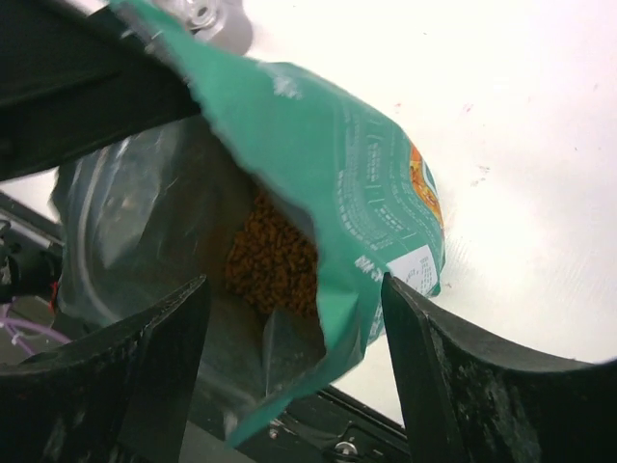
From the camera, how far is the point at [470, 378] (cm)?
Around 6.8 centimeters.
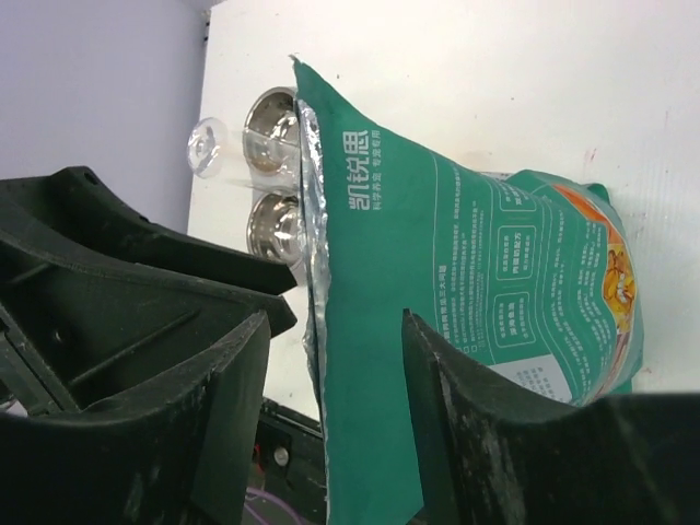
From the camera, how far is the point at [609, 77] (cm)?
Around 42.3 centimeters.
